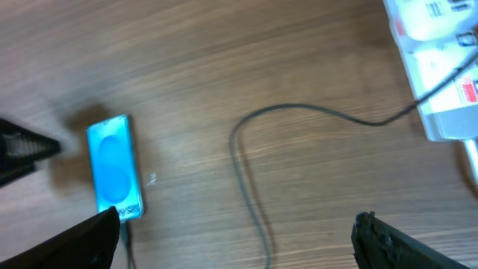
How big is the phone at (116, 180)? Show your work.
True size ≈ 14.4 cm
Opposite edges: (107, 119), (122, 220)
Apparent size = sqrt((122 - 107)^2 + (220 - 119)^2) = 102 px
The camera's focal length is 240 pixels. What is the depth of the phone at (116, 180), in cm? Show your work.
Depth = focal length * true size / apparent size = 240 * 14.4 / 102 = 33.9 cm
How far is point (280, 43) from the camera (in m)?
0.322
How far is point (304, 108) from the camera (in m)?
0.303
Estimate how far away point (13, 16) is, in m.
0.431
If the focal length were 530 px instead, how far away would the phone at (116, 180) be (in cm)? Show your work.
Depth = focal length * true size / apparent size = 530 * 14.4 / 102 = 74.8 cm
